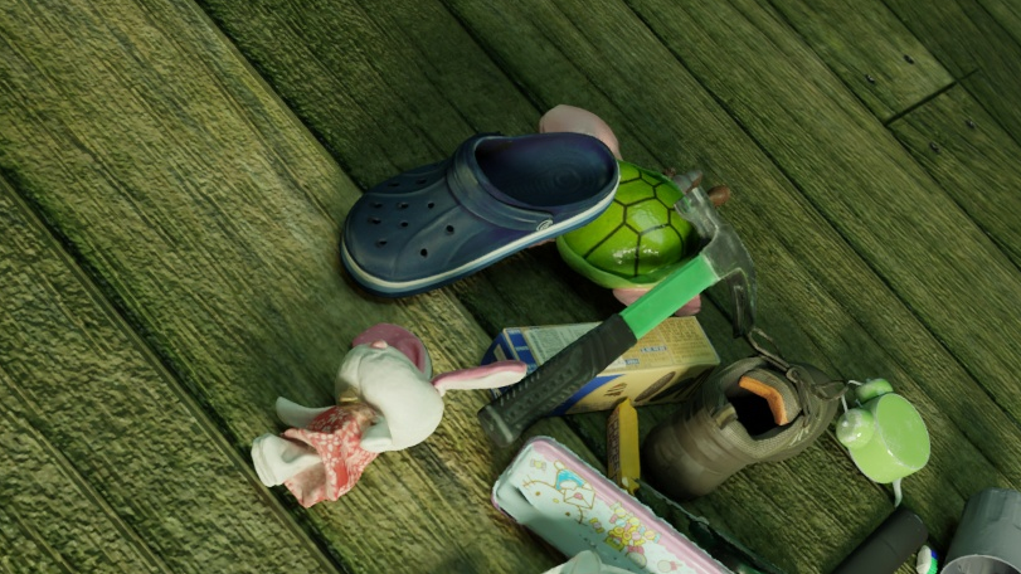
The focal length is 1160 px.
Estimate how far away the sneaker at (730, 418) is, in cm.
99.9
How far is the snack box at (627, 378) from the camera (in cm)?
97.8
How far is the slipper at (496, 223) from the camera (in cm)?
94.9
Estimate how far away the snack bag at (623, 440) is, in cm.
95.9
